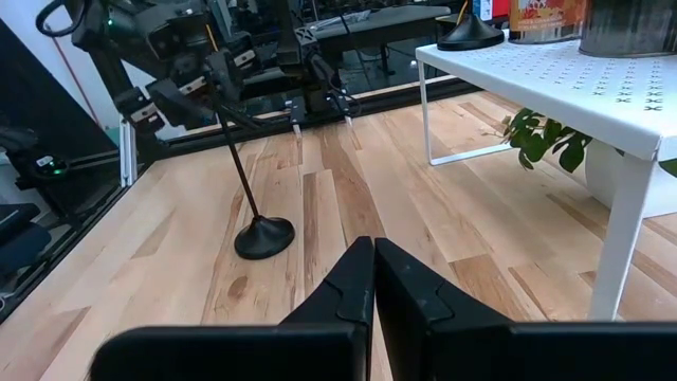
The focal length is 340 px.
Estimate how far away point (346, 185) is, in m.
0.48
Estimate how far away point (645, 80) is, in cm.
19.5
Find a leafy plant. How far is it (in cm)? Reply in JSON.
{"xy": [545, 138], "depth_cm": 34.1}
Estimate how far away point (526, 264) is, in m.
0.30
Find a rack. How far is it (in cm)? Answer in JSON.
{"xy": [592, 85], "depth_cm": 20.2}
